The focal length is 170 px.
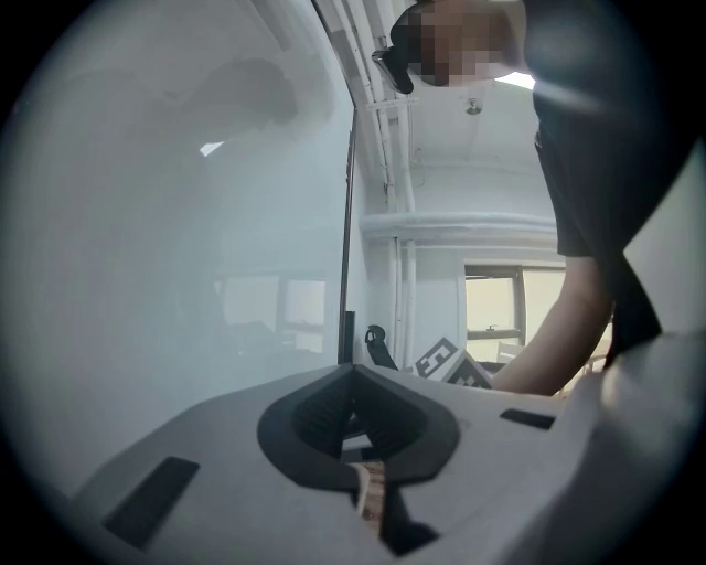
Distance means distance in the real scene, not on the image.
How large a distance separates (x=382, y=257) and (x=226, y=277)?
1.99m

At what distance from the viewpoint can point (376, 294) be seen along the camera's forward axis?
6.327ft

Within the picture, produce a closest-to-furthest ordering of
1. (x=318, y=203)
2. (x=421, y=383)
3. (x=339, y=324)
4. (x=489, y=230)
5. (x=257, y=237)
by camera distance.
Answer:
(x=421, y=383), (x=257, y=237), (x=318, y=203), (x=339, y=324), (x=489, y=230)

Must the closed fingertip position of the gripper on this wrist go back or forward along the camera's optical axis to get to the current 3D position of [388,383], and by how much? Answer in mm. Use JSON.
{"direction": "back", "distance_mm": 31}

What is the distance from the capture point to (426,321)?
1732 millimetres

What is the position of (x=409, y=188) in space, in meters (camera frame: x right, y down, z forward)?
(0.599, -1.013, 1.594)

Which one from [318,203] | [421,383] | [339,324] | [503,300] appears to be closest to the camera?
[421,383]

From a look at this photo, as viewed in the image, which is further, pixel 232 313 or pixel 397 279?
pixel 397 279

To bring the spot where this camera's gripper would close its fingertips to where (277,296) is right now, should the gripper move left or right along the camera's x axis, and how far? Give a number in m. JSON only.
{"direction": "left", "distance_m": 0.067}

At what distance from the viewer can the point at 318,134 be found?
17.1cm

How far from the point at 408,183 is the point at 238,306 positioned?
1.98m

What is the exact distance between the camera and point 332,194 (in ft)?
0.73

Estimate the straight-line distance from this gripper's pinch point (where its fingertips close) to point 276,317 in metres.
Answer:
0.07

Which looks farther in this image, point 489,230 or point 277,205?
point 489,230

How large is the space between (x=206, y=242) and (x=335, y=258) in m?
0.18

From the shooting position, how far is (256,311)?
102 mm

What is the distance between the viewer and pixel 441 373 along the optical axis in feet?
0.44

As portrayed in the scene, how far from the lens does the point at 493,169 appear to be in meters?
1.72

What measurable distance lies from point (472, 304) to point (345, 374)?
2.26 m

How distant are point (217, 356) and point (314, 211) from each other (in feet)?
0.54

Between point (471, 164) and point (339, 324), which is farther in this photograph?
point (471, 164)

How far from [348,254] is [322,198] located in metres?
0.11

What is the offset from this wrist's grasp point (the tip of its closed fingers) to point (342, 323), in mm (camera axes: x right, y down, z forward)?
(-25, 10, 142)

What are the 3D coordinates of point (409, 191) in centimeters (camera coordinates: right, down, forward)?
(59.0, -96.3, 157.9)

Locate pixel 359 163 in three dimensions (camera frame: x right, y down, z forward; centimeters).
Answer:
(5.9, -132.1, 161.9)

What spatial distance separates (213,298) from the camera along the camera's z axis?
0.238 feet

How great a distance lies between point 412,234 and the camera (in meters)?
1.69
